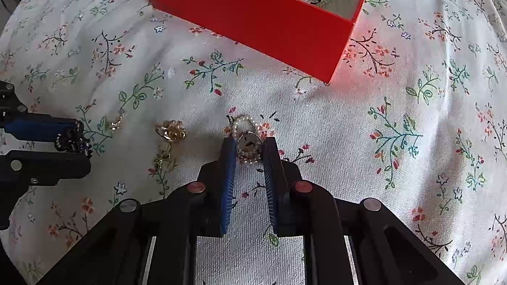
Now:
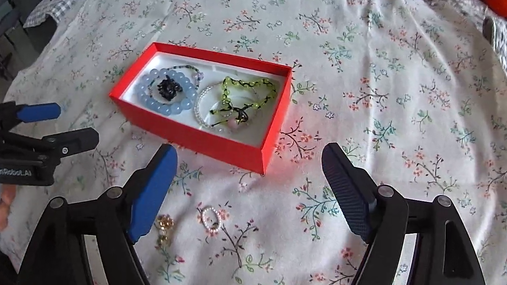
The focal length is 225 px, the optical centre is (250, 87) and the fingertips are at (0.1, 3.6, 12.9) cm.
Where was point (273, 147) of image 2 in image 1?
[343, 50]
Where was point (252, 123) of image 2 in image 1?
[326, 5]
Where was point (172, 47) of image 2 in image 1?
out of view
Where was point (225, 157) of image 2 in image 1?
[280, 51]
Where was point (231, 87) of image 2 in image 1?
out of view
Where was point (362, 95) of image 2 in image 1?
[437, 28]
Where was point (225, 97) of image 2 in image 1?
out of view
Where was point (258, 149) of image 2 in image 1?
[348, 22]
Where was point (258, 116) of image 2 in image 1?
[332, 1]
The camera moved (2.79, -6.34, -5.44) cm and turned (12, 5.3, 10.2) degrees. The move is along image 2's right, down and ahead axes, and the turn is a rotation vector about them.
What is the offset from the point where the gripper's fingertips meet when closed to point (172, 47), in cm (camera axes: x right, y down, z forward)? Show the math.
Same point in image 1: out of view, so can't triangulate
Estimated depth ~ 25.8 cm
Right of the camera ~ -9.4 cm
Down from the camera ~ -4.9 cm
Offset = (right, down, depth) - fingertips = (-9.4, -4.9, 25.8) - (0.1, 3.6, 12.9) = (-9.5, -8.5, 12.9) cm
Is that point where the fingertips would close? no
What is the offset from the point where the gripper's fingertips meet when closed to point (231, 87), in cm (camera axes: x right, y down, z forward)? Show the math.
Same point in image 1: out of view, so can't triangulate
Estimated depth ~ 22.9 cm
Right of the camera = (x - centre x) * depth / focal length = (231 - 250) * 22.9 / 225 = -1.9 cm
Down from the camera = (y - centre y) * depth / focal length = (87 - 87) * 22.9 / 225 = 0.0 cm
Offset = (right, down, depth) - fingertips = (-1.9, 0.0, 22.9) - (0.1, 3.6, 12.9) = (-2.0, -3.6, 10.0) cm
Is that point where the fingertips would close? no
